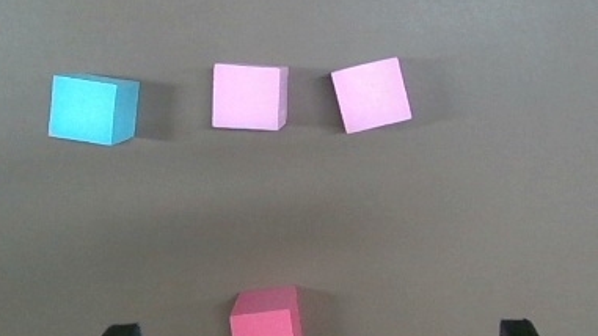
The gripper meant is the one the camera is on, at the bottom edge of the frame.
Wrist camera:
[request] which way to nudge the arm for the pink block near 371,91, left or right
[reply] right
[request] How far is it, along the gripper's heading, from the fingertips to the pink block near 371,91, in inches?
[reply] around 15.9 inches
